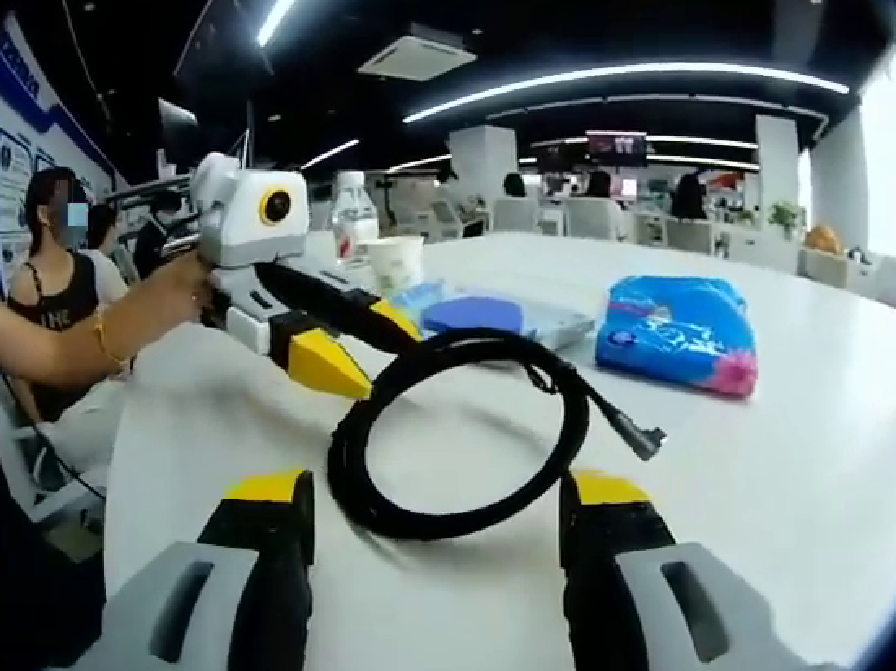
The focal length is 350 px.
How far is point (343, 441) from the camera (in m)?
0.159
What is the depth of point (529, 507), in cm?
13.4
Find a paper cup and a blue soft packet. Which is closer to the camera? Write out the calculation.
Paper cup: at (395, 259), depth ≈ 39.8 cm
Blue soft packet: at (675, 329), depth ≈ 21.2 cm
Depths: 21.2 < 39.8
Answer: blue soft packet
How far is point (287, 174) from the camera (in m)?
0.210
